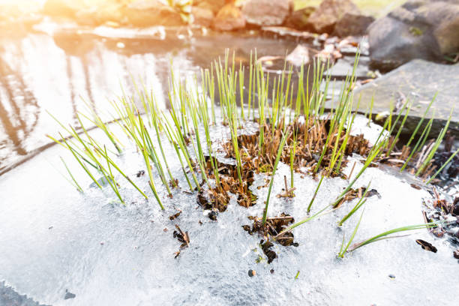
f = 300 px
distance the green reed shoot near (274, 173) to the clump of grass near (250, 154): 17 centimeters
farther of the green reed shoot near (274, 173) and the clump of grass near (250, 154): the clump of grass
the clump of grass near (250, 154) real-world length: 67 centimeters
